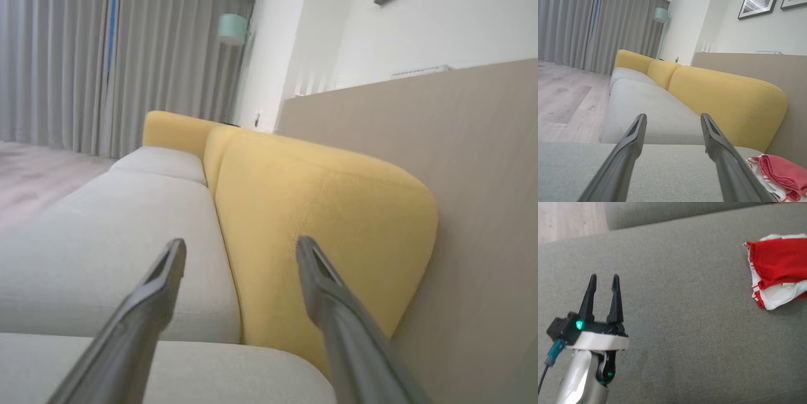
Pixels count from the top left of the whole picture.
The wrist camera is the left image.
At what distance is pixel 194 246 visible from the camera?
72.0 cm

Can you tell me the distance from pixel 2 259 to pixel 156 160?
4.562ft

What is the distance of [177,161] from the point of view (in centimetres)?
191.4

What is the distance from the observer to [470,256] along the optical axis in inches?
20.03

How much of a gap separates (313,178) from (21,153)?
3264mm

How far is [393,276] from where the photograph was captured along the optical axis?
526mm

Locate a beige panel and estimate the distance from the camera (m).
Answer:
[494, 197], 0.495 m

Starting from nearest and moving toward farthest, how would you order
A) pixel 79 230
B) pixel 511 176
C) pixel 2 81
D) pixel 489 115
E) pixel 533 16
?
pixel 511 176 → pixel 489 115 → pixel 79 230 → pixel 533 16 → pixel 2 81

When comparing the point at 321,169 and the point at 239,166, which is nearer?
the point at 321,169

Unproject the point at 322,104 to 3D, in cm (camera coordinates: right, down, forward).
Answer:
(21.7, -40.0, 120.8)

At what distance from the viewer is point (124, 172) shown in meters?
1.30

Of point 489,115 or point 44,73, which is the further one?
point 44,73

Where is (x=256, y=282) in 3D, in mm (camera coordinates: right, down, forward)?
(-27, 168, 569)

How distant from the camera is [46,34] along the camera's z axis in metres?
2.76

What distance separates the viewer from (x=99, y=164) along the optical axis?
2.78 metres

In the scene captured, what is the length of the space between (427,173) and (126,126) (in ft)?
11.10

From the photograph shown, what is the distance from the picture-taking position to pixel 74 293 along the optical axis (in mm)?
446

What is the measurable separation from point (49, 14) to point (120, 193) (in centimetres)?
318.1
